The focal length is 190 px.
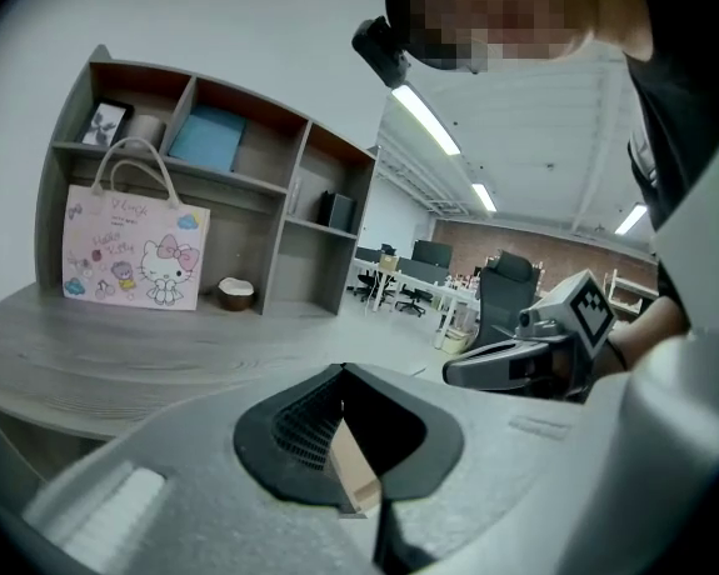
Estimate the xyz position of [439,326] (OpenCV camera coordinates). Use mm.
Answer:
(1380, 689, 3128)

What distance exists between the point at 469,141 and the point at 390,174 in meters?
1.779

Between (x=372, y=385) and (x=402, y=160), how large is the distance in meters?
3.638

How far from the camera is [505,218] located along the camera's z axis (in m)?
3.777

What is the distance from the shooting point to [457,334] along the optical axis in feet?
7.308

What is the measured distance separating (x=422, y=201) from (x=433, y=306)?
2.616 metres

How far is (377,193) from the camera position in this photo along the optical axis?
12.256ft

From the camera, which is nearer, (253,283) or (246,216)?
(246,216)

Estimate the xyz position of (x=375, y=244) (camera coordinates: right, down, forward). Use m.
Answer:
(0.368, -0.959, 4.103)

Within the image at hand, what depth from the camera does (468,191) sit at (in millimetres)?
3430

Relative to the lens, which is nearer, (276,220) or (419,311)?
(276,220)

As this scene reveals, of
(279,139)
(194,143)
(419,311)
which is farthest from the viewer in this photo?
(419,311)

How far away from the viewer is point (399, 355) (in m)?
0.484

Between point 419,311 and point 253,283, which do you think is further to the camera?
point 419,311

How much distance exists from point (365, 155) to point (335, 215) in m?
0.225

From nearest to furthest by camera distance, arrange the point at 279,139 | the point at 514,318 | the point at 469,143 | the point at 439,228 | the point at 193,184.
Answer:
the point at 193,184
the point at 279,139
the point at 514,318
the point at 469,143
the point at 439,228

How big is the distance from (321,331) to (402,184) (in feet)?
13.672

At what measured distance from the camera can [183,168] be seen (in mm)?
257

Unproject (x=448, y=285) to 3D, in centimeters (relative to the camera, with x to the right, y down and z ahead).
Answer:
(114.2, -1.3, 231.9)

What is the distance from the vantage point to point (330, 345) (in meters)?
0.442

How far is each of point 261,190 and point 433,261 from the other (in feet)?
8.103

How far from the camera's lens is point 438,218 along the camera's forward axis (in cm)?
503.5

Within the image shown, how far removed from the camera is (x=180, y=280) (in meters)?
0.327
